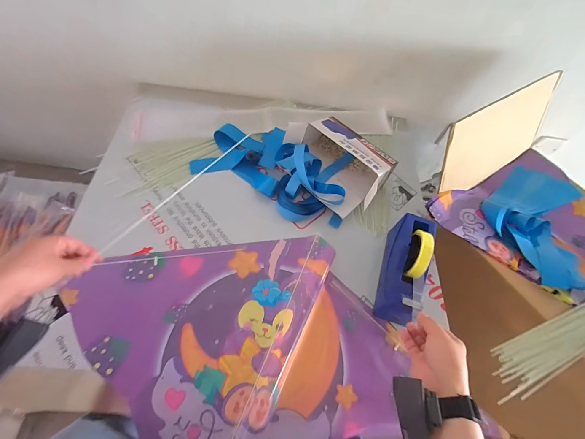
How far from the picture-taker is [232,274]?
0.612 m

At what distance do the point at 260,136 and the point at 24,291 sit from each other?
1.926ft

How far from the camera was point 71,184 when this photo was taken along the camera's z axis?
3.447ft

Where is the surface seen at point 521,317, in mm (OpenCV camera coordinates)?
(440, 187, 589)

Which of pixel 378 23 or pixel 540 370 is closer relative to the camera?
pixel 540 370

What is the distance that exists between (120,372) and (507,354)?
26.00 inches

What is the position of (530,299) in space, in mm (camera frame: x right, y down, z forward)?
(463, 155, 598)

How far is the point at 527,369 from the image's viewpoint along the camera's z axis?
1.733 feet

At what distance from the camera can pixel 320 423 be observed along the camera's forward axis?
1.632ft

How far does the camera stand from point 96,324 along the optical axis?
54.1 centimetres

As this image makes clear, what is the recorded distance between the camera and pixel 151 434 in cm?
47.4

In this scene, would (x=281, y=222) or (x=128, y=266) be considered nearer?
(x=128, y=266)

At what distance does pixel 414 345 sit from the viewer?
0.493 metres

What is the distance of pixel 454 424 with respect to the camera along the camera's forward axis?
13.69 inches

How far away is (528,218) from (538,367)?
328 millimetres

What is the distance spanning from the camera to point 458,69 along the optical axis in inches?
32.21

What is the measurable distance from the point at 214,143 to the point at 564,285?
2.719 ft

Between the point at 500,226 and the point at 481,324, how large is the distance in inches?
8.60

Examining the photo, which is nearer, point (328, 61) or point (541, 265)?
point (541, 265)

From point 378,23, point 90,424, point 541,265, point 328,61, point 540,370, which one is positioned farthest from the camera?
point 328,61

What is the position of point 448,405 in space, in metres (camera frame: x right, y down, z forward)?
(0.184, 0.219, 0.362)

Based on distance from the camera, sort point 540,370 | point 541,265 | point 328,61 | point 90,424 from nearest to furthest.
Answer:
1. point 90,424
2. point 540,370
3. point 541,265
4. point 328,61

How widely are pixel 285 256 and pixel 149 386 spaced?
32.7 centimetres
